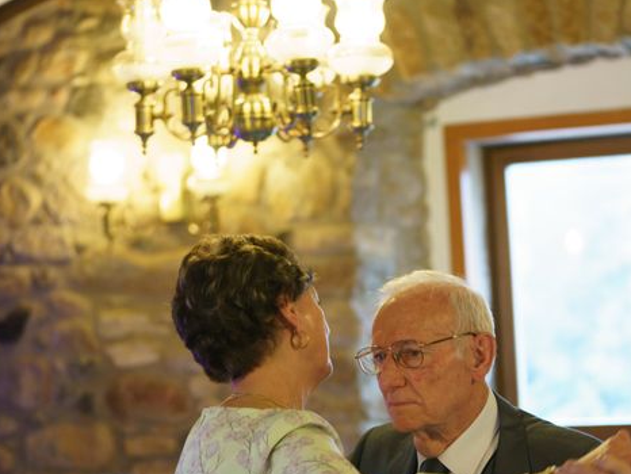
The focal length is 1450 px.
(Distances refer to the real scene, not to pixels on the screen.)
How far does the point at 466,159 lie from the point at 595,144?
0.54 meters

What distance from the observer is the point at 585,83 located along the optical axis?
5659mm

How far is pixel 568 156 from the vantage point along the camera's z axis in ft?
19.3

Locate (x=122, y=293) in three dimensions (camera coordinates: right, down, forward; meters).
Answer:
(-0.73, 0.21, 5.51)

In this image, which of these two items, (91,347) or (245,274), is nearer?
(245,274)

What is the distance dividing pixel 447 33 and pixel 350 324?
42.6 inches

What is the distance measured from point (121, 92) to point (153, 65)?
1.74 m

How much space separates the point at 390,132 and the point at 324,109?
1.04ft

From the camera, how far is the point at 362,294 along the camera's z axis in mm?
5187

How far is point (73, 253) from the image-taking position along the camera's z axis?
5596mm

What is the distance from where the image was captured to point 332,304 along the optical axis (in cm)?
520

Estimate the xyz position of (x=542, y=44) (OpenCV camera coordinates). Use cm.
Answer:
(77, -66, 493)

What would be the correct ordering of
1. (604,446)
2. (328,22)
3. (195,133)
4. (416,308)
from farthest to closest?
(328,22) > (195,133) > (416,308) > (604,446)

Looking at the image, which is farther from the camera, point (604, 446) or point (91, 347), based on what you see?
point (91, 347)

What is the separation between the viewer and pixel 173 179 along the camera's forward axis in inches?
213

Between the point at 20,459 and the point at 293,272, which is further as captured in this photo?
the point at 20,459

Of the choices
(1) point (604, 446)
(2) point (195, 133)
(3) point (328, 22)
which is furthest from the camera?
(3) point (328, 22)

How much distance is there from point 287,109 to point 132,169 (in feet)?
4.52

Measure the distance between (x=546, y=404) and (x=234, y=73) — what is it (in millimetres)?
2625

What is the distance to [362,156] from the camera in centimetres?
524

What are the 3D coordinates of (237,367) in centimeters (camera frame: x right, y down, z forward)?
(-12, 20, 226)

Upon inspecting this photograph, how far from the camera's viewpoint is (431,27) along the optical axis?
201 inches

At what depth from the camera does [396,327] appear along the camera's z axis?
9.06ft
